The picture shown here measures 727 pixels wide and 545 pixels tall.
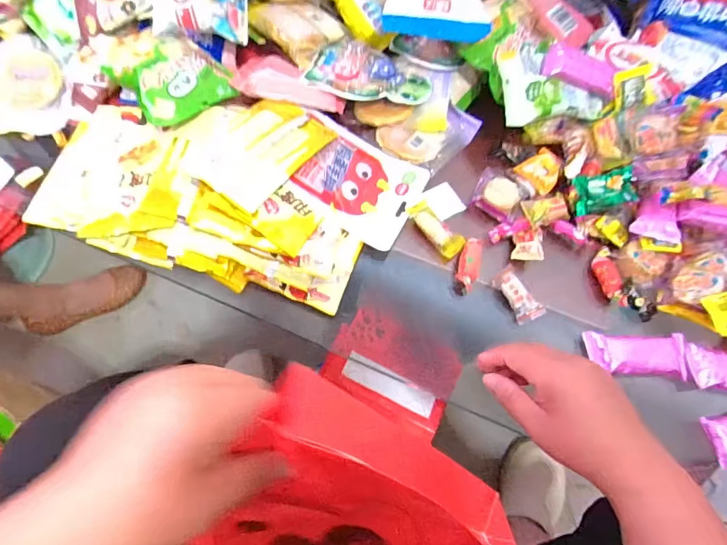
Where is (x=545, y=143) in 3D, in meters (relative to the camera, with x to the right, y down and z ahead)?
(0.218, -0.156, 0.542)

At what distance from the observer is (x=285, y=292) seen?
44.2 centimetres

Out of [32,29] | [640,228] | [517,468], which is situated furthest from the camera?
[517,468]

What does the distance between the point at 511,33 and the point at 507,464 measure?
699 millimetres

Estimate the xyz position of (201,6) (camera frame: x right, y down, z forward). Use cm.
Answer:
(-18.6, -30.4, 47.3)

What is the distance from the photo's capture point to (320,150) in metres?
0.471

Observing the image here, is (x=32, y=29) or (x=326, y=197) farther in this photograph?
(x=32, y=29)

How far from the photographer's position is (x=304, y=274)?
0.446 m

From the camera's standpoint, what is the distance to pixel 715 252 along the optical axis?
1.596 feet

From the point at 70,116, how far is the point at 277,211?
31.2cm

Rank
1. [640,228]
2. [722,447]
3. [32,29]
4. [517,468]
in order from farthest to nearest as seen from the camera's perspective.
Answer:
[517,468]
[32,29]
[640,228]
[722,447]

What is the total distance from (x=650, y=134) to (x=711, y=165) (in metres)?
0.079

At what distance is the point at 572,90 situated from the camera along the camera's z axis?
536 millimetres

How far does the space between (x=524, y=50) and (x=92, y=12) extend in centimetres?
54.3

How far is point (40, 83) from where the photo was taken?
1.627ft

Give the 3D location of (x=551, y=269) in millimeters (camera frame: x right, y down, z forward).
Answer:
(224, -4, 543)

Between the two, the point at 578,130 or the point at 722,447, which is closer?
the point at 722,447

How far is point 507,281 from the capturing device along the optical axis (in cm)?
46.8

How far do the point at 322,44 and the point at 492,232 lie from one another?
31.4 centimetres

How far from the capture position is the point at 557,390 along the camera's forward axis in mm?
351

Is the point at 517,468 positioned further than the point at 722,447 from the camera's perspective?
Yes

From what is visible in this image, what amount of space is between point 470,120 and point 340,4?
22.6 centimetres

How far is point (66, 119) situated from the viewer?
1.640ft
